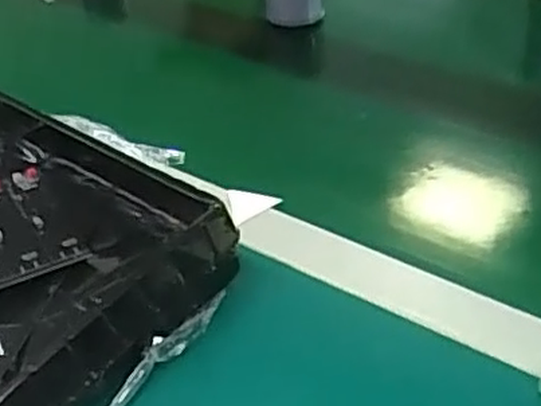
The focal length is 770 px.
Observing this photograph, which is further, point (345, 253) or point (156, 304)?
point (345, 253)

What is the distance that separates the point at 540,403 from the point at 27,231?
0.318 metres

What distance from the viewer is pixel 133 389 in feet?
1.418

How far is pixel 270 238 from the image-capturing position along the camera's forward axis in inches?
21.13

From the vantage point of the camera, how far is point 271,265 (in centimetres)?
50.2

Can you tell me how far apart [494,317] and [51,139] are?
13.39 inches

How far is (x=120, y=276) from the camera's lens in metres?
0.459

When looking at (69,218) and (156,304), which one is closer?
(156,304)

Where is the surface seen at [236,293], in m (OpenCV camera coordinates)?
(-0.021, 0.058, 0.489)

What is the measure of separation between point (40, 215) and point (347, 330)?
207mm

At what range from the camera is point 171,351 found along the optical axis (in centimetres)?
44.6

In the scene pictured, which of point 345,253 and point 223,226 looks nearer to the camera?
point 223,226

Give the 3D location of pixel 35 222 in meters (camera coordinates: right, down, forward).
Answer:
(-0.147, 0.012, 0.484)

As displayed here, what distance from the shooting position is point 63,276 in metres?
0.462

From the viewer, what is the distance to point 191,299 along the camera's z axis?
456 millimetres

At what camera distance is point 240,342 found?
461 millimetres

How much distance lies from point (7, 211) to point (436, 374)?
0.290 m

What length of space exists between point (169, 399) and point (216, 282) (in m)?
0.075

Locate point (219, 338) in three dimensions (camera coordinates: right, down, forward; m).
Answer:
(-0.031, 0.082, 0.463)

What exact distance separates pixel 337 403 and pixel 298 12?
0.427 m

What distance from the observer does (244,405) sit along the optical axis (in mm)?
436
